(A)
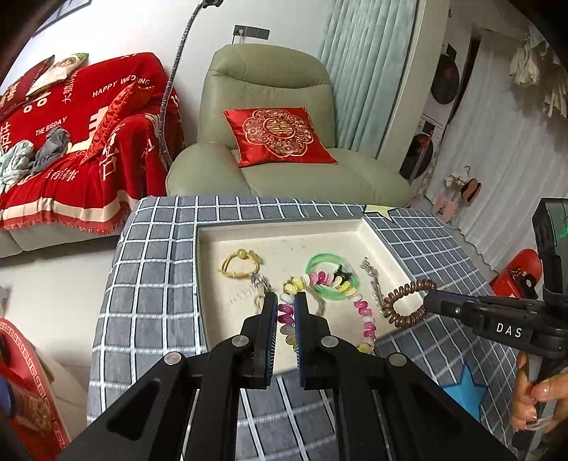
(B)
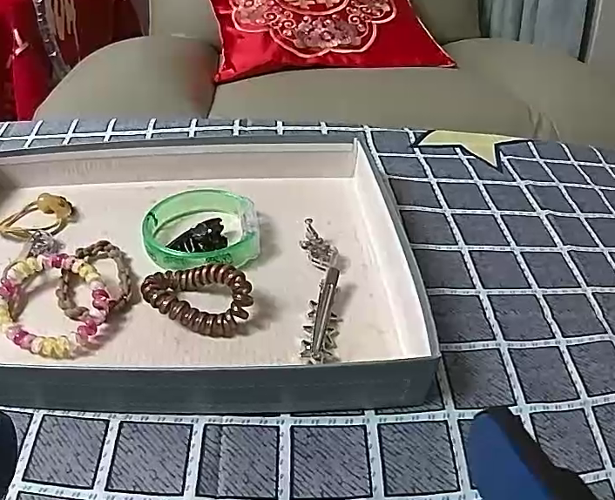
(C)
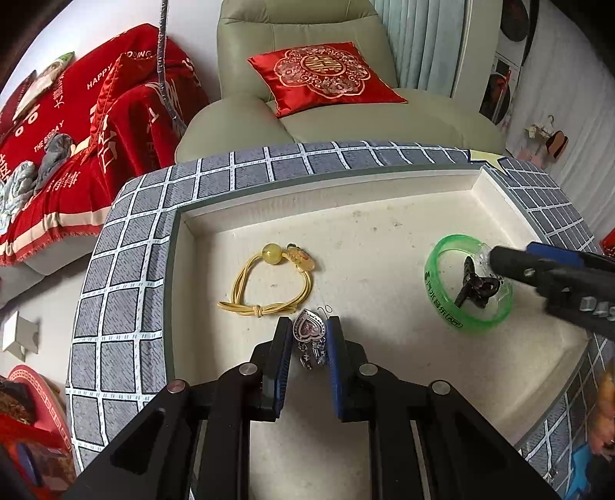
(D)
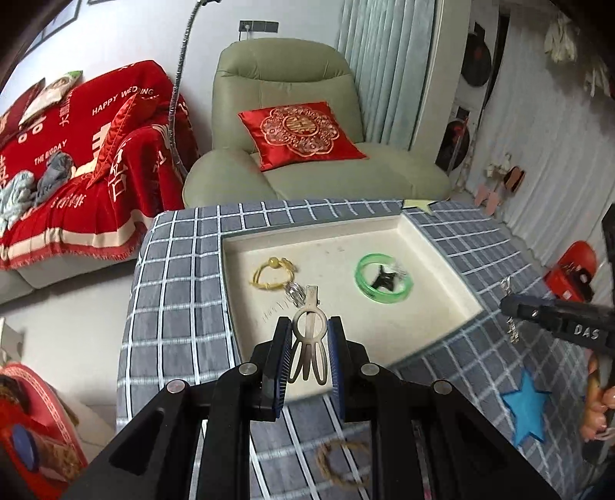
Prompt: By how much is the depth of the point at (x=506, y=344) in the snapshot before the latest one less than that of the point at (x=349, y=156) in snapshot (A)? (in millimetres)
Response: 873 mm.

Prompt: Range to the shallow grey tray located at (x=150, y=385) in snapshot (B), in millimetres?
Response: 216 mm.

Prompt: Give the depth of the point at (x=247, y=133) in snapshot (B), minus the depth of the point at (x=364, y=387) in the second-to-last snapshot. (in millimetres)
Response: 396 mm.

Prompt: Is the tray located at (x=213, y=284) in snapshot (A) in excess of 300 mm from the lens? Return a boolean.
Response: False

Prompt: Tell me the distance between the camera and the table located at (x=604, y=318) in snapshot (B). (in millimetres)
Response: 296 mm.

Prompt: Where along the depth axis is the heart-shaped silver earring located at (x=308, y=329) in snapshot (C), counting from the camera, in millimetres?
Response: 125 mm.

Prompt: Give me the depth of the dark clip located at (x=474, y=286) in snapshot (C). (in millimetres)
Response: 127 mm.

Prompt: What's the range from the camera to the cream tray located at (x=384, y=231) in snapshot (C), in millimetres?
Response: 172 mm.

